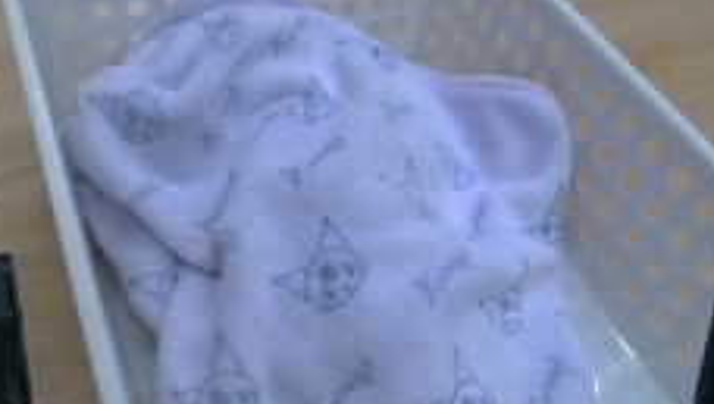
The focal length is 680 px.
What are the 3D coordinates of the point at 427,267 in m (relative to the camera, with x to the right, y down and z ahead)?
(0.022, 0.021, 0.220)

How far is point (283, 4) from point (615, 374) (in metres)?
0.20

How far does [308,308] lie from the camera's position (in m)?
0.21

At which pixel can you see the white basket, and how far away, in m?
[646,189], 0.265 m

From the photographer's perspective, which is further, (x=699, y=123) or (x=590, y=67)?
(x=699, y=123)

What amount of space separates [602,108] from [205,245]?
6.38 inches

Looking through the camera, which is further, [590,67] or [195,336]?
[590,67]

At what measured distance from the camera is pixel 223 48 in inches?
9.90

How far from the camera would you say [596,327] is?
0.29 m

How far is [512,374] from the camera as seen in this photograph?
0.743ft

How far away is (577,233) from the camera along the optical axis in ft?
0.98

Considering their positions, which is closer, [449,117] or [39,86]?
[39,86]

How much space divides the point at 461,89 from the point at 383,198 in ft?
0.33

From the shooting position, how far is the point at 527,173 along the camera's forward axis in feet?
0.93

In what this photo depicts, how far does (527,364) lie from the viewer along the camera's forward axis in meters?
0.23

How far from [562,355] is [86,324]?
16.0 centimetres

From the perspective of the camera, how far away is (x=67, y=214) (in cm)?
17.9

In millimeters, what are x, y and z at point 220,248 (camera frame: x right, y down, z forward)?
(-46, 16, 224)

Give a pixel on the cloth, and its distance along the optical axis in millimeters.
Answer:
(349, 314), 207 millimeters
